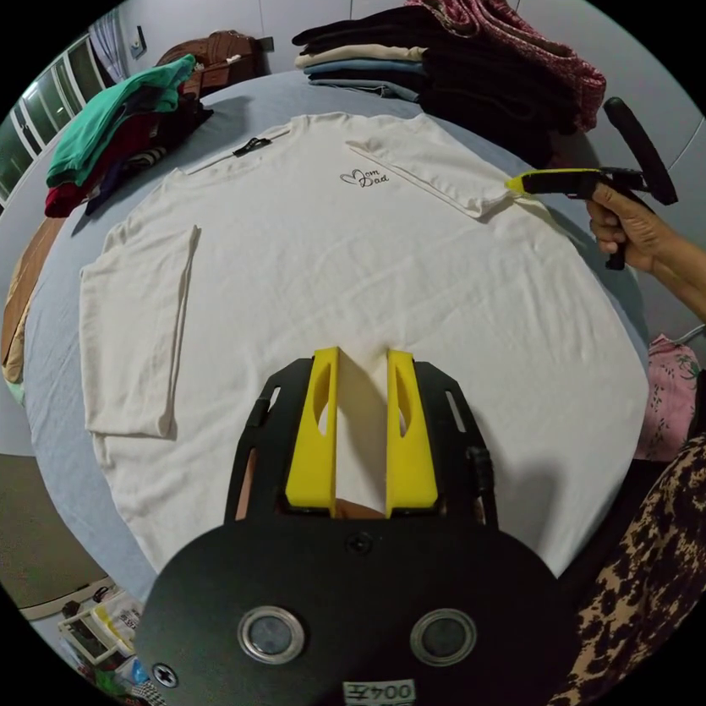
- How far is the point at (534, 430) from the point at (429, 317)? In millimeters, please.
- roughly 148 mm
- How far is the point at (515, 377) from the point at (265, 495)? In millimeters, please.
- roughly 220 mm
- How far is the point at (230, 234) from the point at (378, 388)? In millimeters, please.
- roughly 227 mm
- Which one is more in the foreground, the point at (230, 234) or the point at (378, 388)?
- the point at (378, 388)
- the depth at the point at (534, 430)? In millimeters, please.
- roughly 176 mm
